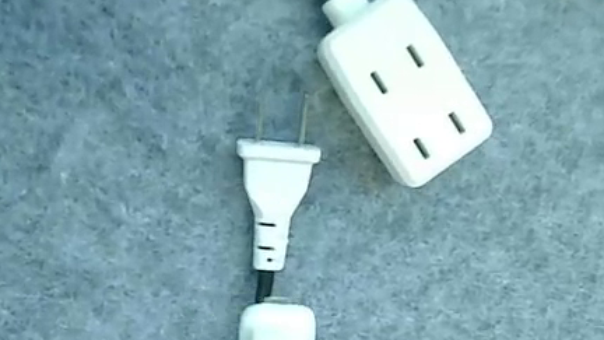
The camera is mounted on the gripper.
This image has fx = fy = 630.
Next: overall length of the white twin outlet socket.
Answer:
Probably 50 mm.
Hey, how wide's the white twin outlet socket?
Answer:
I'd put it at 31 mm.
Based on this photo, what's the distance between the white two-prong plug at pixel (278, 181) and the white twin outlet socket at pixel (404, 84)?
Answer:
Around 45 mm, point to point.
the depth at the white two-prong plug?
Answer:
Maybe 185 mm.
